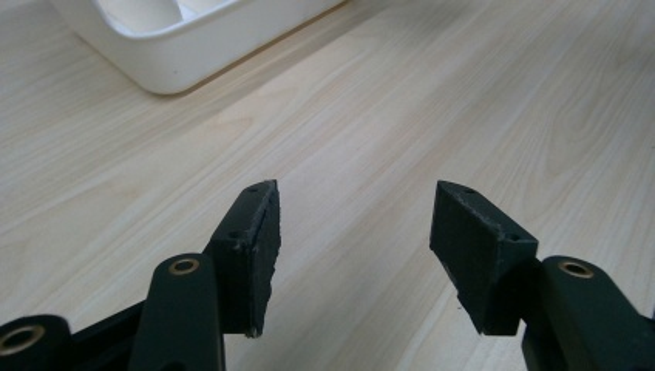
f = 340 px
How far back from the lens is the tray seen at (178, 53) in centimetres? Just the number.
19.6
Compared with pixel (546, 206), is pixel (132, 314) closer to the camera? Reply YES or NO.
YES.
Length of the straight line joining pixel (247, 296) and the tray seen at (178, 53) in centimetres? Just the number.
17.5
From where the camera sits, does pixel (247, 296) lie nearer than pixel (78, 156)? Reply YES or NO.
YES.
